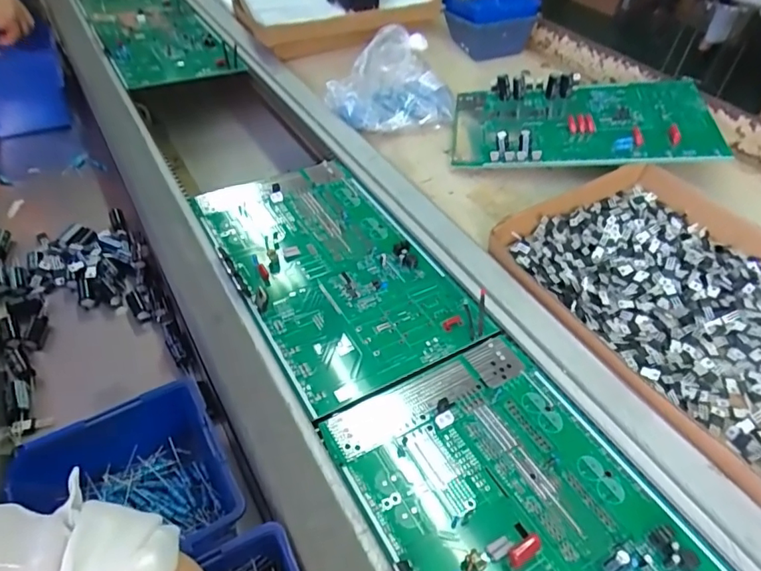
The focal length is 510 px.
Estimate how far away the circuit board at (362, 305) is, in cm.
50.4
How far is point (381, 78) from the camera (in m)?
0.634
